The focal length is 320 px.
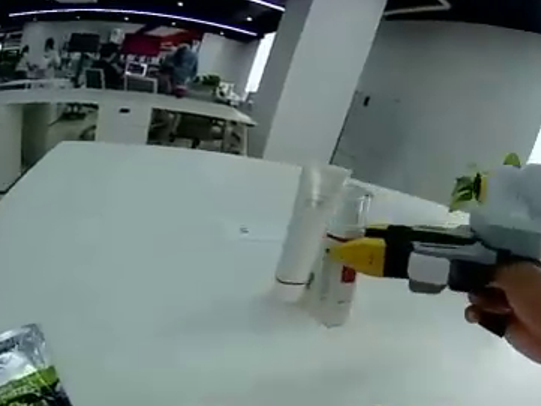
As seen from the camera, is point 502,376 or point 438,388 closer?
point 438,388

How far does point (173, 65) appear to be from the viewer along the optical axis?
3.646 m

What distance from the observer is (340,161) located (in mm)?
3760

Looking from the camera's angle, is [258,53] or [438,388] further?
[258,53]

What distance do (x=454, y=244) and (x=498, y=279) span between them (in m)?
0.054

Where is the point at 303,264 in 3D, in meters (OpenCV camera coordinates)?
(0.038, 0.071, 0.363)

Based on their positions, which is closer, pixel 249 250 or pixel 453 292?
pixel 249 250

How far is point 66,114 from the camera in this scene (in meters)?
4.373

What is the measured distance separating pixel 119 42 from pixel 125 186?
15.221 ft

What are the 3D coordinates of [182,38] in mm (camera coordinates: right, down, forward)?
(-1728, -3330, 5501)

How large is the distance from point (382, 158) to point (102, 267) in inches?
126.33

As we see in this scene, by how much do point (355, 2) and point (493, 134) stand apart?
163.3 cm

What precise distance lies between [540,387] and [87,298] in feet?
2.295

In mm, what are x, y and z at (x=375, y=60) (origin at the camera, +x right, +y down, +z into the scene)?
(1199, -1765, 3398)

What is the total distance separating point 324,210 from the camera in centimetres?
35.6

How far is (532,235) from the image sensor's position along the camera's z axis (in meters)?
0.175

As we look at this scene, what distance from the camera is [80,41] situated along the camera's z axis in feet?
13.420

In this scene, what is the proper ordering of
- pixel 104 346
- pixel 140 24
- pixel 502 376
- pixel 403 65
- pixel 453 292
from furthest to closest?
pixel 140 24 → pixel 403 65 → pixel 453 292 → pixel 502 376 → pixel 104 346

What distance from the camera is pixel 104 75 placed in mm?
3315

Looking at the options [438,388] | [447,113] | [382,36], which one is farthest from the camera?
[382,36]

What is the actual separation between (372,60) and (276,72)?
1.451 meters

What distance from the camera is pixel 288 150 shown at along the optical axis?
285.7 cm

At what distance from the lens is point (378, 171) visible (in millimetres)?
3226
